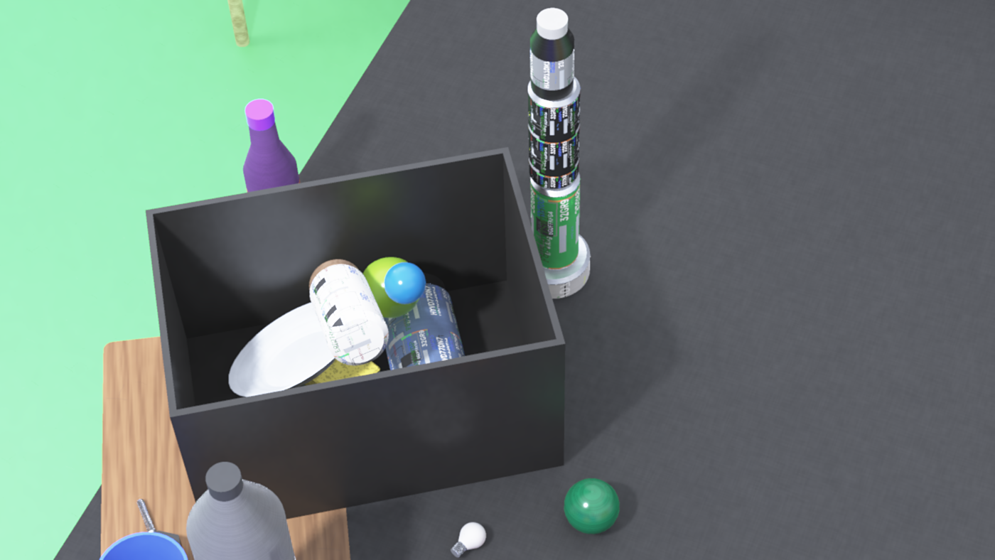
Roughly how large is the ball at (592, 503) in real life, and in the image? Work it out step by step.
True span ≈ 5.6 cm
Opposite edges: (592, 478), (592, 534)
Span in pixels = 534 − 478 = 56 px
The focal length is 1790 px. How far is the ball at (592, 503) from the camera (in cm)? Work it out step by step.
Distance from the camera = focal length × true span / span in pixels = 1790 × 5.6 / 56 = 179.0 cm
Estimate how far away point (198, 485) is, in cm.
177.5
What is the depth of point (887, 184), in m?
2.12
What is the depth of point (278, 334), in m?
1.96
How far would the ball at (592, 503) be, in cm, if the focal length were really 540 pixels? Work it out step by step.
Distance from the camera = focal length × true span / span in pixels = 540 × 5.6 / 56 = 54.0 cm
